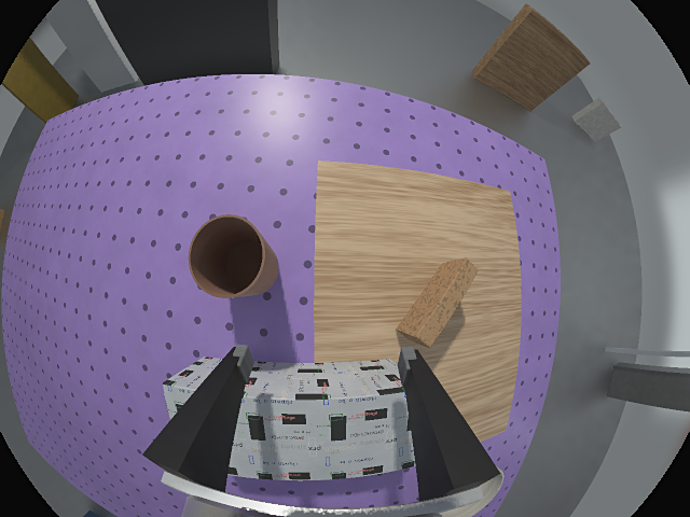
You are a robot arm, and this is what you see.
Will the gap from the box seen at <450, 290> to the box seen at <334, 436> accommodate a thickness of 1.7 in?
No
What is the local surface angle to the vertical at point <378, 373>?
0 deg
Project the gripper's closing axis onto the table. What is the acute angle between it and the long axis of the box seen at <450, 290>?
50 deg
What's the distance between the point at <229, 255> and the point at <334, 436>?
7.2 in
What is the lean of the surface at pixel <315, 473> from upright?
90 deg
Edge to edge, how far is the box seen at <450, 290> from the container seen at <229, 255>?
5.1 in
